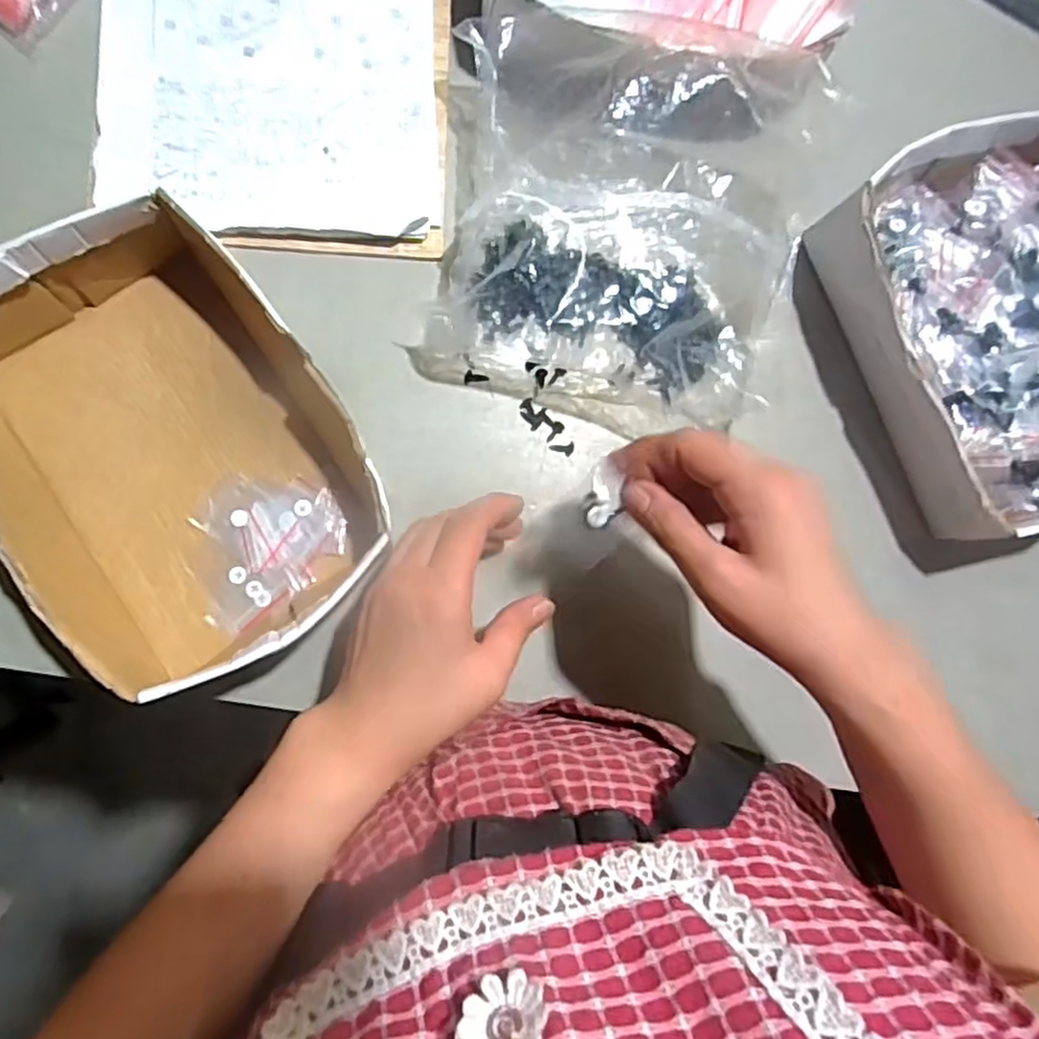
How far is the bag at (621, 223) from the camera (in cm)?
43.4
